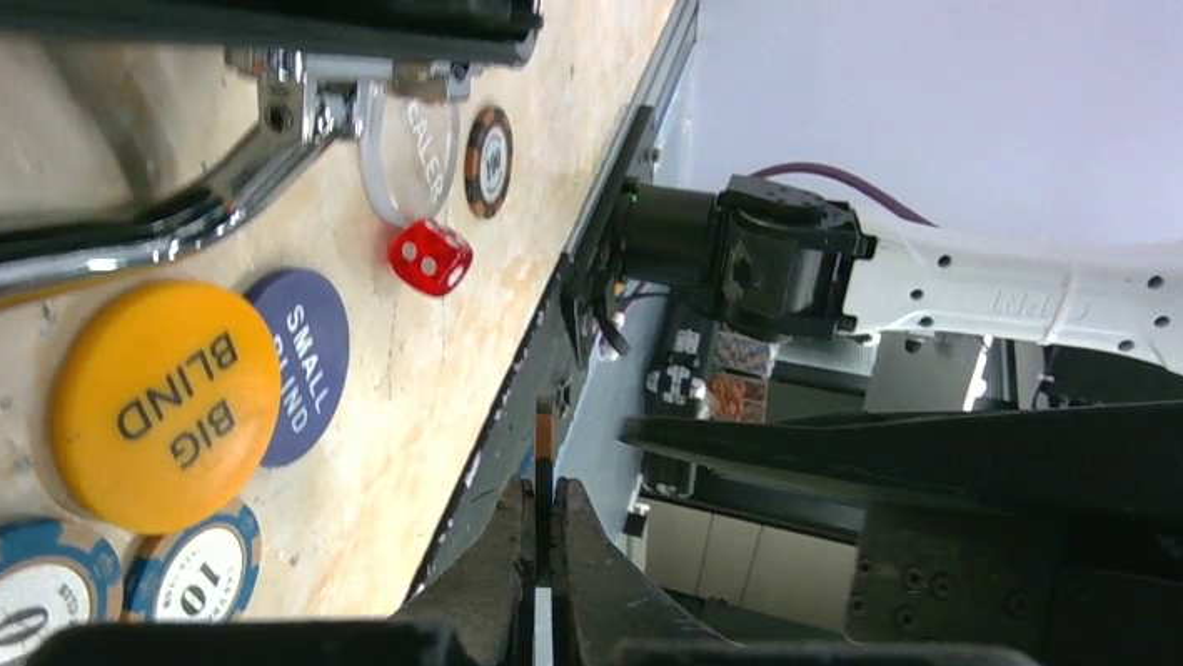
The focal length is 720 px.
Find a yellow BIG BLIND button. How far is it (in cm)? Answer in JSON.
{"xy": [167, 379], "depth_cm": 13.1}
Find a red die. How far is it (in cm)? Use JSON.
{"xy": [427, 254], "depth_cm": 20.6}
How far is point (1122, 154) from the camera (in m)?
0.622
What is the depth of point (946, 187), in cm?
70.1
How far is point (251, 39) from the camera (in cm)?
9.3
